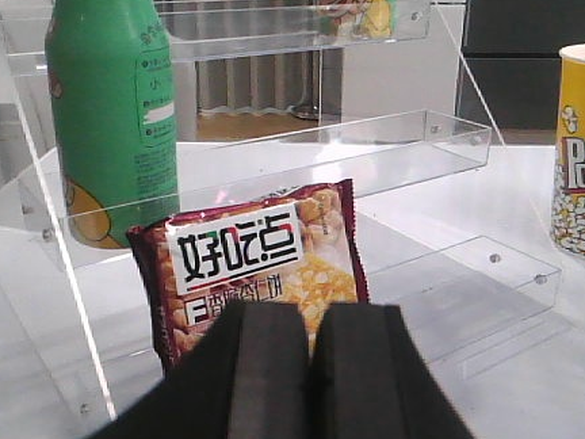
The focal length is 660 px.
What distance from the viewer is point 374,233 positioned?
0.652m

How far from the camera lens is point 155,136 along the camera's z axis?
1.213 ft

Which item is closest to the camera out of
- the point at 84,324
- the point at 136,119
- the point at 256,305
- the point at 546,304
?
the point at 256,305

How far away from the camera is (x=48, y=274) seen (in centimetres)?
57.5

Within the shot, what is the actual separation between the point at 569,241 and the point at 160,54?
419 mm

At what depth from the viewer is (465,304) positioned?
1.720 ft

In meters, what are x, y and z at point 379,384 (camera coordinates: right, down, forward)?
(0.012, 0.022, 0.089)

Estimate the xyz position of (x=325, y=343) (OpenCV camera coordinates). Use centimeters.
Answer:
(0.5, 1.8, 9.9)

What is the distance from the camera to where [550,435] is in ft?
1.269

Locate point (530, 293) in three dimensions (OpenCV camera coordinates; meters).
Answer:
(0.193, 0.060, 0.538)

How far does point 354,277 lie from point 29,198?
197mm

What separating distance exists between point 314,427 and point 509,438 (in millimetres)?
338

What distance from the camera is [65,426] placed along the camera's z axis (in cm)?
40.0

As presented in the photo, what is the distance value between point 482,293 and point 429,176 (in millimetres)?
110

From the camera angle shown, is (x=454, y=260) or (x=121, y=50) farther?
(x=454, y=260)

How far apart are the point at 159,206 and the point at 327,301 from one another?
11.4cm

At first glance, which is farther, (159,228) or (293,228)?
(293,228)

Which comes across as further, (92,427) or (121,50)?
(92,427)

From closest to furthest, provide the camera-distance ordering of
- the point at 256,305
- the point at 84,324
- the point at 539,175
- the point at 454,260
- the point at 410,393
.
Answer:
the point at 410,393
the point at 256,305
the point at 84,324
the point at 454,260
the point at 539,175

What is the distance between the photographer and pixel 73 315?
514 mm

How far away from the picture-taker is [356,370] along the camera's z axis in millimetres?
91

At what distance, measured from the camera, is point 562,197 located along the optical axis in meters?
0.595

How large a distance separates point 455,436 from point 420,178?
17.00 inches
